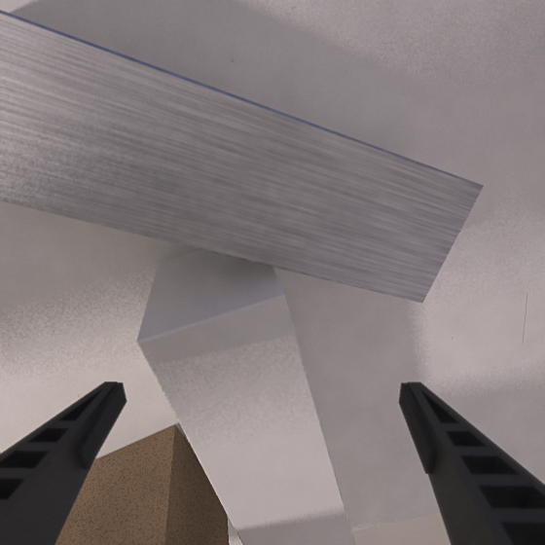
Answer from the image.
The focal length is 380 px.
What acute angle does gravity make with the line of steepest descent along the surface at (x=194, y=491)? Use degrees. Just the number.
0

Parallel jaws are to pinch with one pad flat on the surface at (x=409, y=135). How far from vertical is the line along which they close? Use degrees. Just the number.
0

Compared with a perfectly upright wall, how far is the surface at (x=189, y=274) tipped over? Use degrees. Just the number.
0

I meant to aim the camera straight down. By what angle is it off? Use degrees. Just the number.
26

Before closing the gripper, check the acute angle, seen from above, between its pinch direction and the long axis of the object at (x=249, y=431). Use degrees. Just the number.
77

